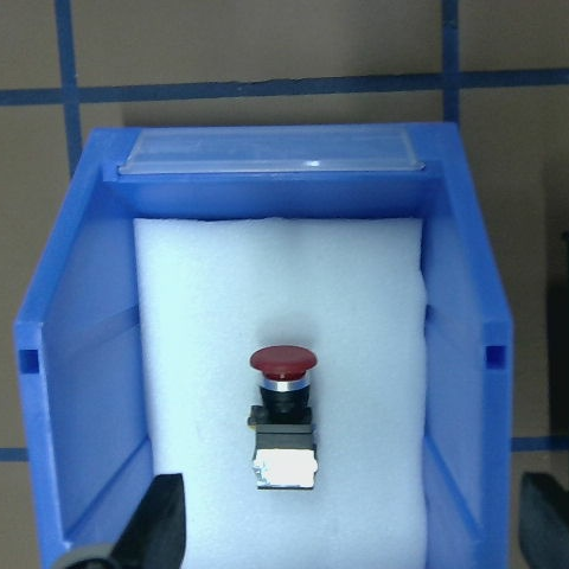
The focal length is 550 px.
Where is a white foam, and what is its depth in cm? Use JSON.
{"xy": [331, 287], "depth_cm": 32.8}
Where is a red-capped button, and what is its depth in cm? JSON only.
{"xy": [281, 362], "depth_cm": 29.9}
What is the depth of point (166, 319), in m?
0.332
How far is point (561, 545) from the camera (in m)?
0.121
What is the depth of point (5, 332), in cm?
36.3
